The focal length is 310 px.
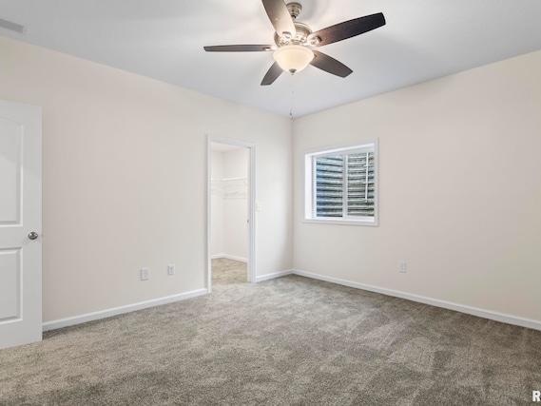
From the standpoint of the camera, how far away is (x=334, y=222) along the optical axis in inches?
182

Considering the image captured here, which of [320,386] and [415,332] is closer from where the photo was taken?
[320,386]

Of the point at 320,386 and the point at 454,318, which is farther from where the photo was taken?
the point at 454,318

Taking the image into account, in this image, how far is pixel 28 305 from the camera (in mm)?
2661

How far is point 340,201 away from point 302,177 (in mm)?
735

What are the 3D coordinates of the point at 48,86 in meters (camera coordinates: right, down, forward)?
(-2.10, -1.10, 2.94)

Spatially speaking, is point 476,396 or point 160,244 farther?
point 160,244

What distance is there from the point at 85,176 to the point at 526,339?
4.38m

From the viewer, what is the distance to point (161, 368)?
2.24 m

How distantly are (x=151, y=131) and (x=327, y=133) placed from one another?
2517 millimetres

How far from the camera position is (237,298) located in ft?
12.8

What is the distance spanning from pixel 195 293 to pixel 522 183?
3.79m

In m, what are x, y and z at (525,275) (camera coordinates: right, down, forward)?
(2.48, 0.70, 2.97)

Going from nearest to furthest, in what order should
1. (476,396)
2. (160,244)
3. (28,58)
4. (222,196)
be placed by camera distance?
(476,396), (28,58), (160,244), (222,196)

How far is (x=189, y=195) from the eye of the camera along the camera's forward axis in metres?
3.94

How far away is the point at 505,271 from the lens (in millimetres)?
3088

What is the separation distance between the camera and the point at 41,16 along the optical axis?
2.42m

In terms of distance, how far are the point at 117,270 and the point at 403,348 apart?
2899mm

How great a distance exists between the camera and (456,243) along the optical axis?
3413mm

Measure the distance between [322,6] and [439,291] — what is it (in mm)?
3196

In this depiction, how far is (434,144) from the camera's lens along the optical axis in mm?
3593

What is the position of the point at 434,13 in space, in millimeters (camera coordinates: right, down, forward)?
(1236, -1422, 2307)

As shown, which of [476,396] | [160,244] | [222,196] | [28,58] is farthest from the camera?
[222,196]
